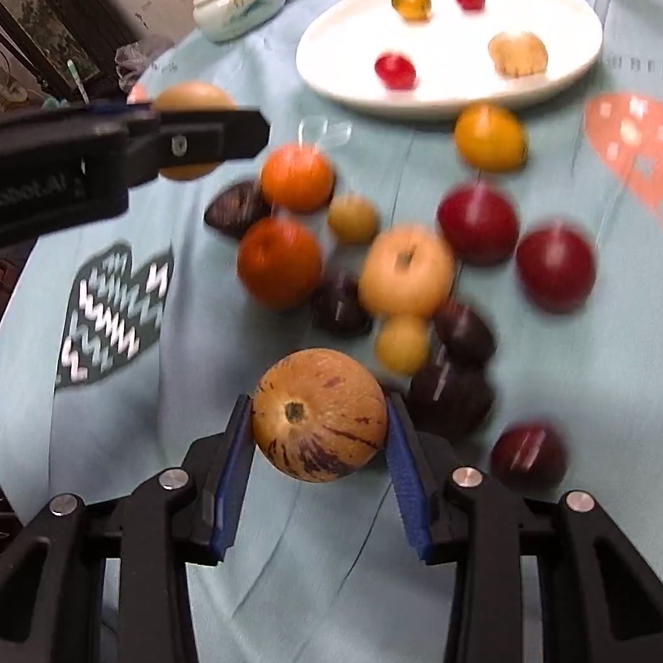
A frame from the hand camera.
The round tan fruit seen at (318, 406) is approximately 3.9 cm in width.
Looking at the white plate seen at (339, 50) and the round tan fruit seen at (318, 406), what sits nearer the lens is the round tan fruit.
